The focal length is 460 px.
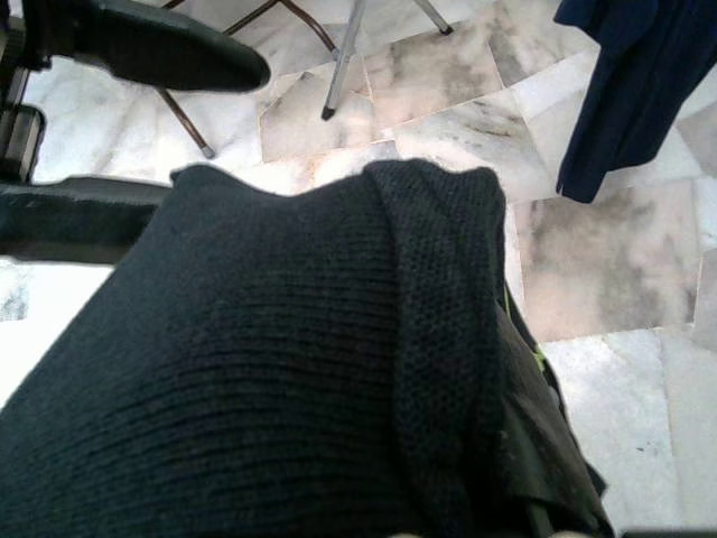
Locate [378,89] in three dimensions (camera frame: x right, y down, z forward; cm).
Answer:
(3.8, -45.0, 115.4)

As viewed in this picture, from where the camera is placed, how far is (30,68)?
0.494 ft

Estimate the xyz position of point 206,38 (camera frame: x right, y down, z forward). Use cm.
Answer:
(-5.6, -8.1, 16.0)

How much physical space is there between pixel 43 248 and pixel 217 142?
108.6cm

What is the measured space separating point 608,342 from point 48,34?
86.6cm

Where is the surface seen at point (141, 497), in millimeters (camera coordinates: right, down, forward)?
(-30, 32, 62)

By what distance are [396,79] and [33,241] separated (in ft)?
3.77

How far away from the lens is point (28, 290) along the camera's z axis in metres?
1.03

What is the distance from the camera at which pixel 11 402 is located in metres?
0.08

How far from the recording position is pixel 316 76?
3.956ft

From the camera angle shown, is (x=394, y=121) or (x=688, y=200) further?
(x=394, y=121)

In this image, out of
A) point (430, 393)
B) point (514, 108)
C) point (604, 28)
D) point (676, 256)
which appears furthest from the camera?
point (514, 108)

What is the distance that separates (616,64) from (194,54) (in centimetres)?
64.4

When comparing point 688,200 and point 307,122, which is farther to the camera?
point 307,122

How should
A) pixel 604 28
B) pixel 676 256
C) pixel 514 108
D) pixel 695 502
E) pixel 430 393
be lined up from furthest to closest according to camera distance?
pixel 514 108 > pixel 676 256 > pixel 695 502 > pixel 604 28 > pixel 430 393

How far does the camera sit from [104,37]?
0.15 meters

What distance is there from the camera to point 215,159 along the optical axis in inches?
43.77

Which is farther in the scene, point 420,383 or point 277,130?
point 277,130

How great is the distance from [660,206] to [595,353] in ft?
1.12

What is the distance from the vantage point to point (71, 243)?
0.431ft

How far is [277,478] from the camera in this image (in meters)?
0.06

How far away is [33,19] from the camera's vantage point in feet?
0.48
